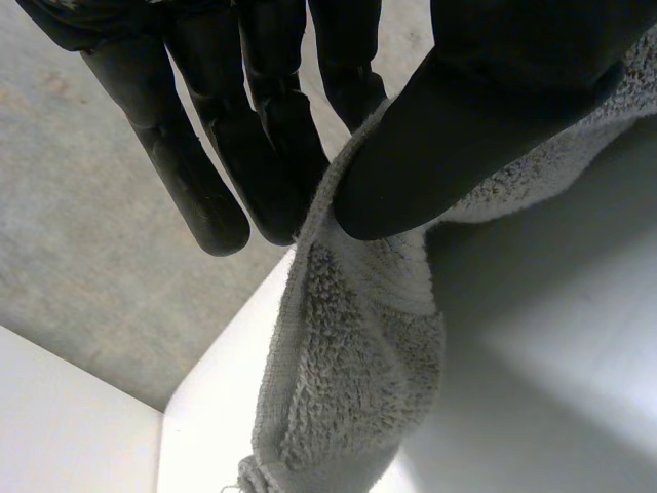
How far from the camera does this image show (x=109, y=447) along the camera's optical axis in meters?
0.510

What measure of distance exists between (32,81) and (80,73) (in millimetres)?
60

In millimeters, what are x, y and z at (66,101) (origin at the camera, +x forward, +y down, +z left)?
(559, -209, 369)

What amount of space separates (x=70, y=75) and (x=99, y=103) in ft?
0.157

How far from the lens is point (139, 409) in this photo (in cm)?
62.5

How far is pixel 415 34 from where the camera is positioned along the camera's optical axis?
714 mm

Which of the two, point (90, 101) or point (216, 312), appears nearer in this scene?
point (90, 101)

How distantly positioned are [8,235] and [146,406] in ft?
1.064

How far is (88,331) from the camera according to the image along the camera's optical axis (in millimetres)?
620

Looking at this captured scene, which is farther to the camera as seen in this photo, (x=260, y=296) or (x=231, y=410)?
(x=260, y=296)

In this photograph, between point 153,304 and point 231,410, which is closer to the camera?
point 231,410

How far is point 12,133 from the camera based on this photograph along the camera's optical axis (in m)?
0.545

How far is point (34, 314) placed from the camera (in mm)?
591

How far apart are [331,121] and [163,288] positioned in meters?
0.392

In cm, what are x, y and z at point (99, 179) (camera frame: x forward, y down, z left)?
(58.9, -10.4, 33.9)

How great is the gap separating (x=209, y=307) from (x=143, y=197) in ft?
0.674

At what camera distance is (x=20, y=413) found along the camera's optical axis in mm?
463

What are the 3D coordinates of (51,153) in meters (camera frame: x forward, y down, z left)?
(0.564, -0.136, 0.392)

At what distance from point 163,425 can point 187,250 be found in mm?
271

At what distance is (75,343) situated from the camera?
2.021 feet

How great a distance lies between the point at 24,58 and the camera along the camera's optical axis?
0.535 meters
